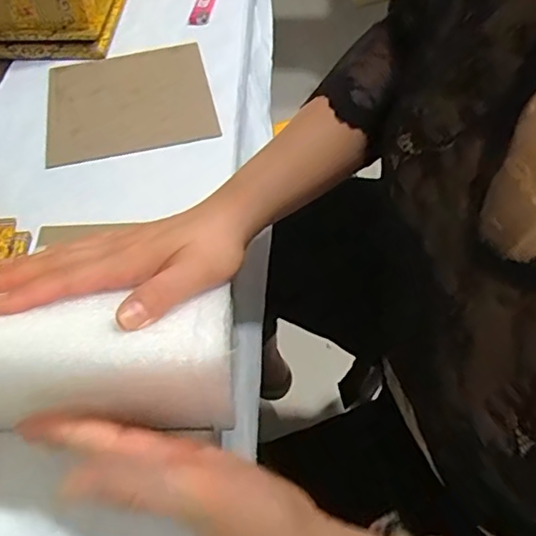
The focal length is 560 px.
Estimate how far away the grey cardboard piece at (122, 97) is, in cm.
57.9
